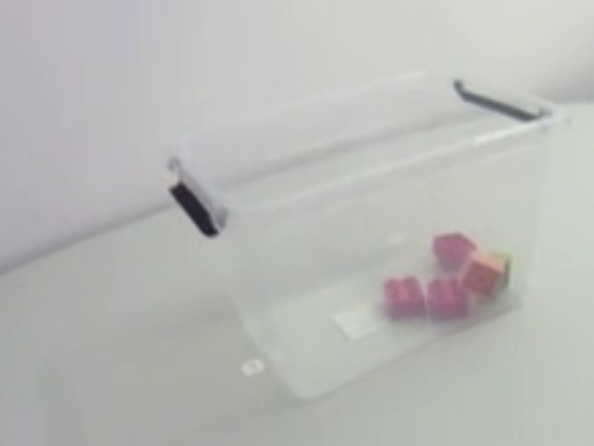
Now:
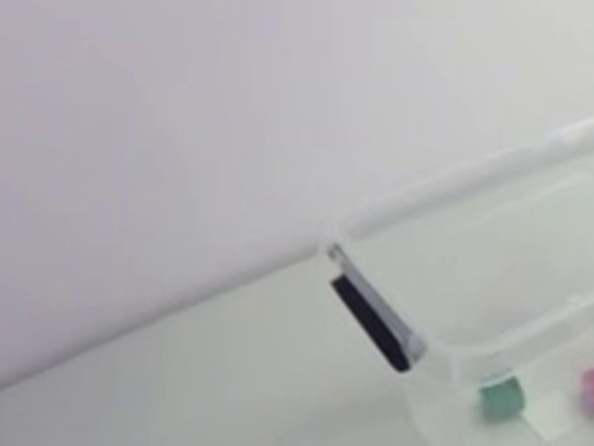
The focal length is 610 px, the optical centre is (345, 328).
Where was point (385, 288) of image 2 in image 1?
[205, 182]
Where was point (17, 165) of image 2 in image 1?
out of view
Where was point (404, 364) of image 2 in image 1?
[212, 230]
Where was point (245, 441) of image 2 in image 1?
[101, 347]
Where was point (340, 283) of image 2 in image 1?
[177, 189]
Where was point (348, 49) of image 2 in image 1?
[213, 25]
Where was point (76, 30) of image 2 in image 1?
out of view
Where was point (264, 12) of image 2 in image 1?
out of view
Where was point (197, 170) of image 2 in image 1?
[76, 125]
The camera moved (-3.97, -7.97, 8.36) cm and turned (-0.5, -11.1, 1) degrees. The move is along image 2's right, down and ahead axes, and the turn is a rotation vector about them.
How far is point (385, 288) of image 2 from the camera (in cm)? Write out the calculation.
Match in image 1: (205, 182)
Lens distortion: too large to triangulate
Estimated depth ≈ 32.0 cm
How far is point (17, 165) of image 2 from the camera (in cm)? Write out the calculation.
Match in image 1: out of view, so can't triangulate
Estimated depth ≈ 55.9 cm
